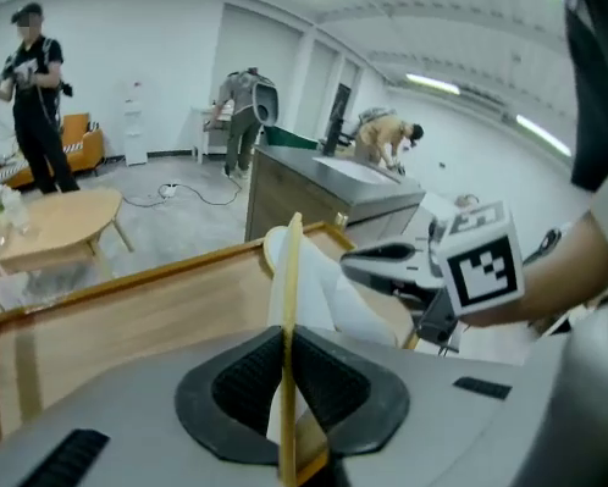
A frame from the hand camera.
Camera-to-pixel 375,166 range?
[a] 107 centimeters
[b] 221 centimeters
[c] 460 centimeters
[a]
What's the range from the camera to pixel 393,320?
[a] 56 centimeters
[b] 30 centimeters
[b]
please estimate depth for pixel 137,191
[a] 88 centimeters
[b] 138 centimeters
[b]
